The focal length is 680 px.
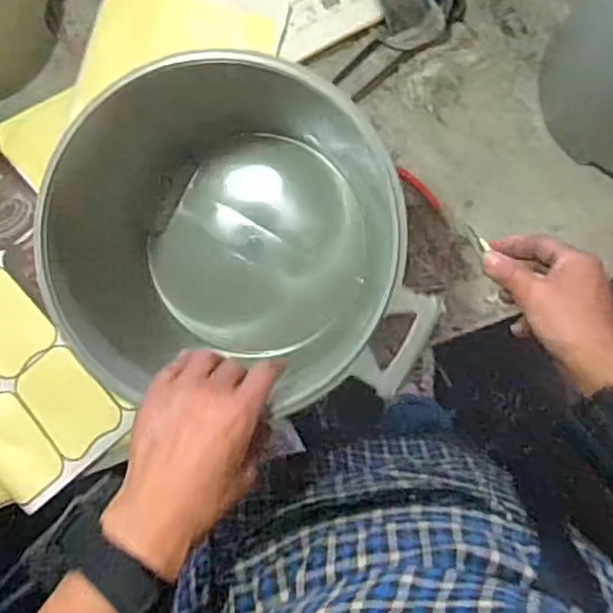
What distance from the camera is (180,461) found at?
381mm

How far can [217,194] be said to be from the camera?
0.639m

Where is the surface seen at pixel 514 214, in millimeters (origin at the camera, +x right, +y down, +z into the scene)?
(209, -97, 709)

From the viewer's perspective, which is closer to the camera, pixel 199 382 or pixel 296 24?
pixel 199 382

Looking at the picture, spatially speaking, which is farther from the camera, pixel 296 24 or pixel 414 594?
pixel 296 24

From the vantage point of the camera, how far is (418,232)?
2.304 ft

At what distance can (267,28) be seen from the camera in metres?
0.657

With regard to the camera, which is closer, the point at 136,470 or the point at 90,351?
the point at 136,470

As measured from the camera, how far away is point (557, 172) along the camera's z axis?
0.706m

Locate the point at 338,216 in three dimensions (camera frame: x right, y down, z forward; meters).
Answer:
(0.028, -0.086, 0.635)

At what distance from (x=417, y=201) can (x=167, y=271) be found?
26.3 cm

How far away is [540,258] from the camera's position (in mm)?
493

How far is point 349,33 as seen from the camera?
26.20 inches

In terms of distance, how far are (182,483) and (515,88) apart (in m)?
0.533

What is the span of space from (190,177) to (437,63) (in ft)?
0.935

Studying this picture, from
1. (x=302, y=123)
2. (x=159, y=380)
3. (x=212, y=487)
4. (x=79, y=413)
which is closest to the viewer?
(x=212, y=487)

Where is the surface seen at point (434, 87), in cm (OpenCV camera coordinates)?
(13.0, -22.9, 70.2)

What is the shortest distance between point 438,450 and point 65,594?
0.449m

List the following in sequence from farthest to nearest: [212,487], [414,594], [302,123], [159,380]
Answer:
[302,123]
[159,380]
[212,487]
[414,594]

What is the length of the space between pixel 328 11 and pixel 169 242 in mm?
278

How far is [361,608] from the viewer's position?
0.325m

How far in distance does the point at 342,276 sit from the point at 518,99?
261 mm

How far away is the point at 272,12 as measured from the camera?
65.6 cm
